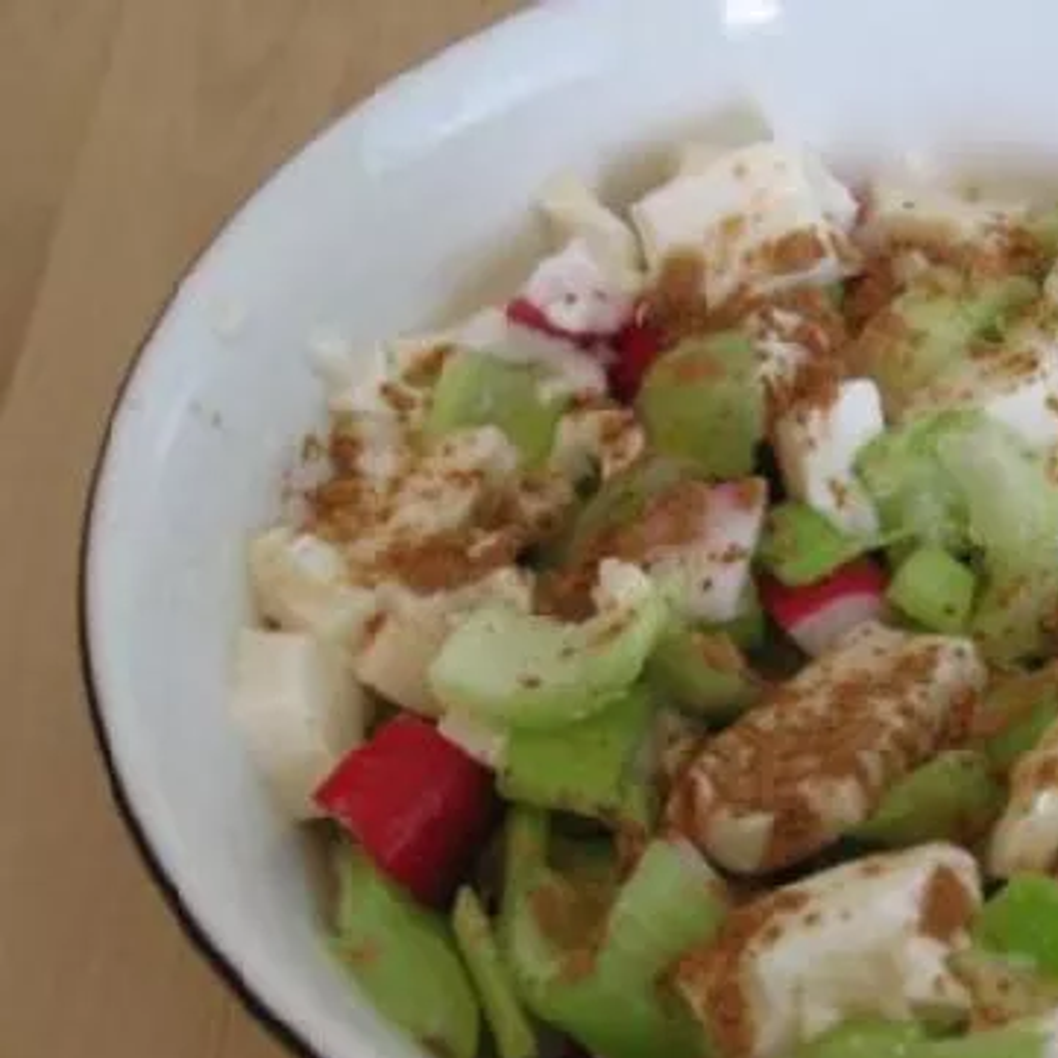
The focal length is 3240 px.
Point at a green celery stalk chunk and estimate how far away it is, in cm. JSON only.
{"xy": [608, 951], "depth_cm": 36.9}
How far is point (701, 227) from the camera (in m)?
0.451
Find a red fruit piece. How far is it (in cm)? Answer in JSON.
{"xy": [414, 807], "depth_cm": 38.8}
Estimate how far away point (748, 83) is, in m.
0.470
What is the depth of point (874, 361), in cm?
44.0
